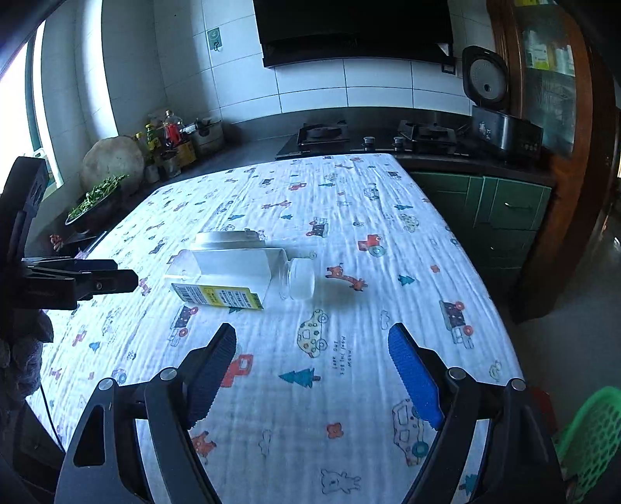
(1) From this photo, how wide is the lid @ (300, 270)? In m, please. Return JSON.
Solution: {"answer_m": 0.023}
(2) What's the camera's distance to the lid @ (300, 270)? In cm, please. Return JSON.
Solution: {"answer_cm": 21.6}
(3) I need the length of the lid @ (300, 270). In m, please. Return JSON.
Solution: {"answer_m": 0.039}
